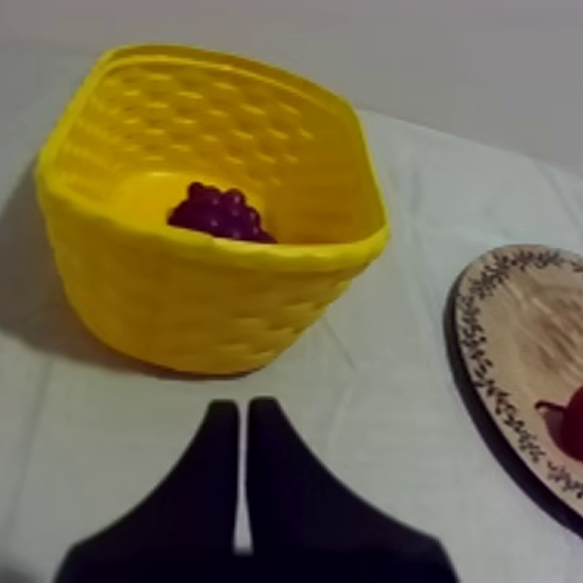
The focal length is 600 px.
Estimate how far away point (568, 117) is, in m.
0.666
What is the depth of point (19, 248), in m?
0.404
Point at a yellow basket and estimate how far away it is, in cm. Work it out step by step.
Position in the image: (197, 300)
Endpoints: (51, 135), (348, 283)
Apparent span = √((348 - 51)² + (283 - 135)²) = 332 px
True span ≈ 18.1 cm
Depth = focal length · true span / apparent span = 600 · 18.1 / 332 = 32.7 cm
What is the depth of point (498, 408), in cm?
37.4
